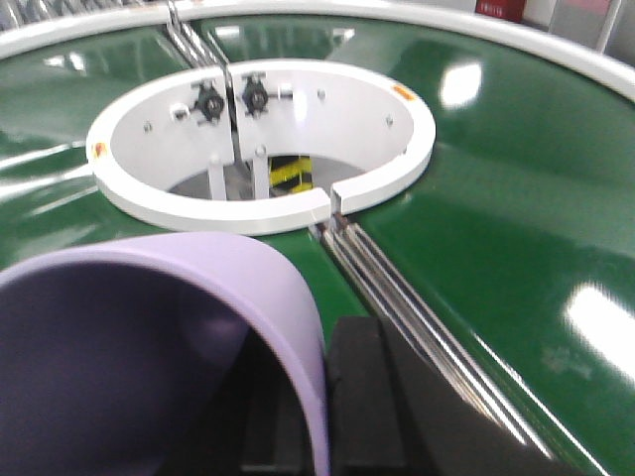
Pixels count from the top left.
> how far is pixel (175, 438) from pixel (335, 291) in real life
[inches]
19.5 in.
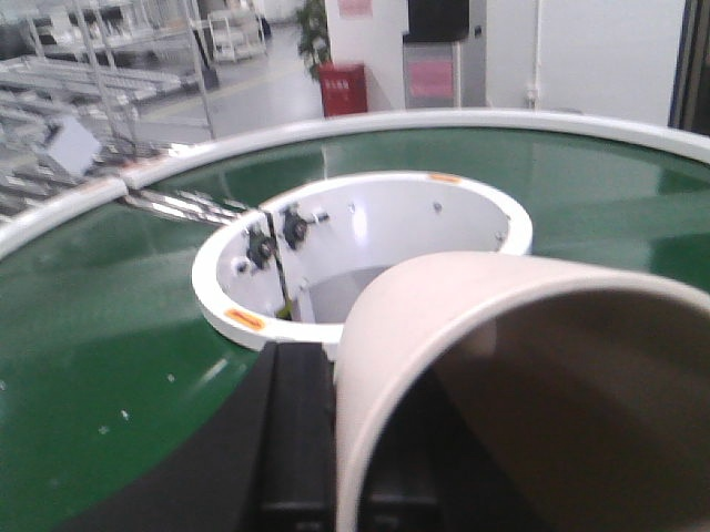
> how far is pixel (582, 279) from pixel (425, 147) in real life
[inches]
58.6 in.
